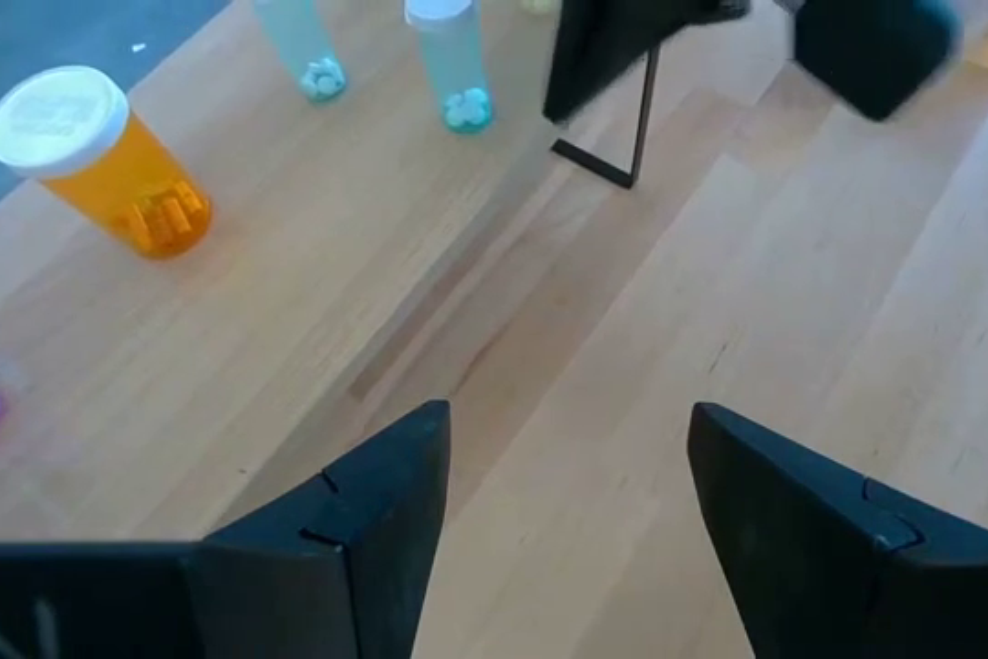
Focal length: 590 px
Would tapping the black shelf post at (643, 121) from the right move it closer to the middle of the image? Answer: yes
If they were matching objects, which would take up fewer pixels in this wrist-camera shot, the black shelf post at (643, 121) or the orange bottle at (99, 165)? Answer: the black shelf post
In an unmirrored copy of the camera image, which side of the black shelf post at (643, 121) would the orange bottle at (99, 165) appear on: left or right? Answer: left
If the gripper must move away from the orange bottle at (99, 165), should it shift left or right in this view? Answer: right
